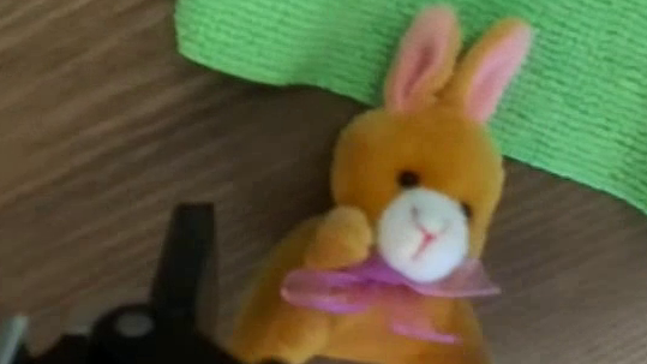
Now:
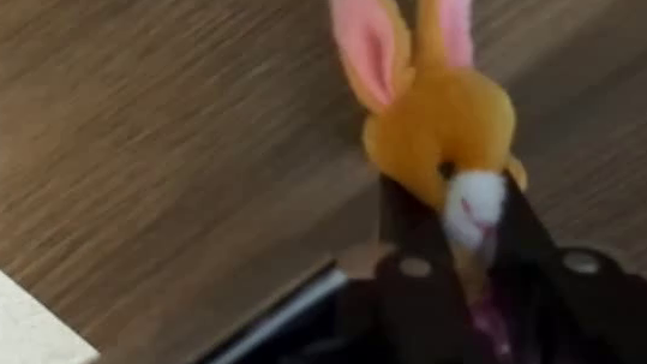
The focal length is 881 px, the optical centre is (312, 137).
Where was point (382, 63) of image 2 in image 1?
moved
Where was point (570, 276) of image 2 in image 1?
on the gripper
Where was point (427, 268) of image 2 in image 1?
on the gripper
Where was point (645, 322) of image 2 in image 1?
on the gripper
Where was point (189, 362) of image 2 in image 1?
on the gripper
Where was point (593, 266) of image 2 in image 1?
on the gripper
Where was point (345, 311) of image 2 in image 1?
on the gripper
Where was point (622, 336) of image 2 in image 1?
on the gripper
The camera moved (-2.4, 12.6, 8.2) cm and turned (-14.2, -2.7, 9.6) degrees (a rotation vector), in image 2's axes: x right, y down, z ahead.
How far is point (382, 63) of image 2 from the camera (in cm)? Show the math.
In image 1: it moved, so can't triangulate
Depth by eye ≈ 17.4 cm
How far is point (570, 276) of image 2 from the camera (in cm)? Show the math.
In image 1: it moves with the camera, so can't triangulate
Depth by eye ≈ 12.5 cm
